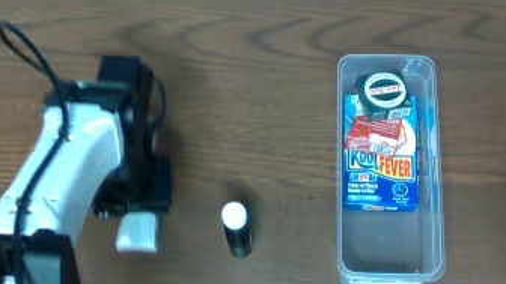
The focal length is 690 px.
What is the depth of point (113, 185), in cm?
76.2
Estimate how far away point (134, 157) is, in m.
0.721
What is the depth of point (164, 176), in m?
0.816
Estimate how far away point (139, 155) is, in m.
0.732
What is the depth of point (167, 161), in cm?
82.3
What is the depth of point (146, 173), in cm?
77.9
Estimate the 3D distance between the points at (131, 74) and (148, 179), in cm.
12.7
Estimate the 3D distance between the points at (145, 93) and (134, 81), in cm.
1.9
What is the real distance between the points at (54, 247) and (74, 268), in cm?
3.1
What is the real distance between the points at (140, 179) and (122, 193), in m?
0.027
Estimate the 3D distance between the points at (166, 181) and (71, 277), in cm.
33.2
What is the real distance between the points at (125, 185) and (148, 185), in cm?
4.5
